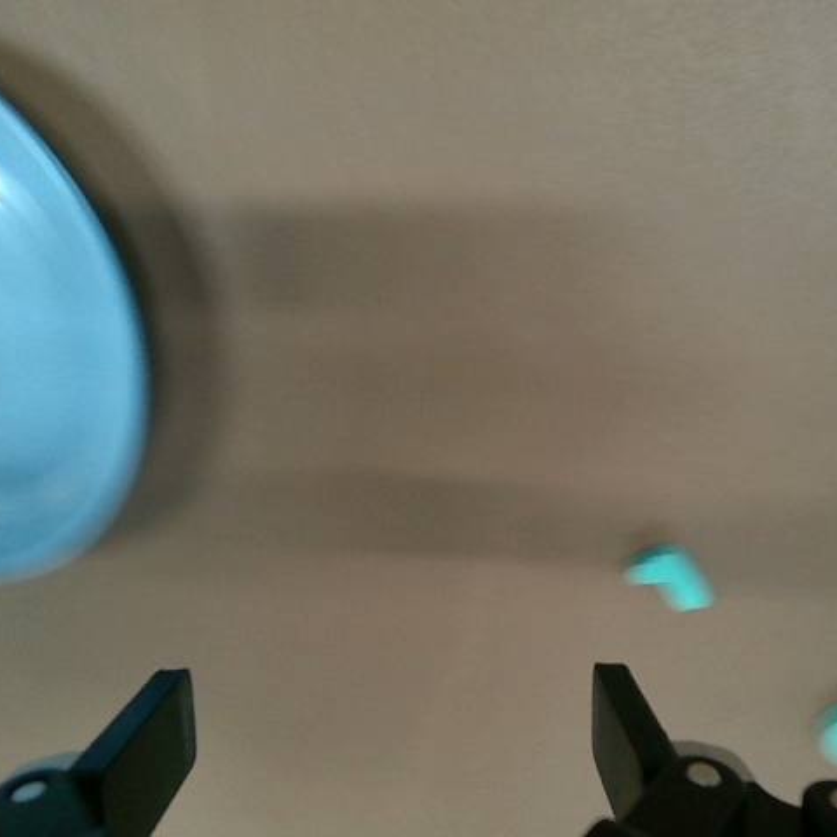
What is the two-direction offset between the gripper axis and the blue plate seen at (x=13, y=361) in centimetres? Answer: left 14.8 cm, up 7.8 cm
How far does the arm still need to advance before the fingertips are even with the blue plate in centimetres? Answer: 9.2 cm
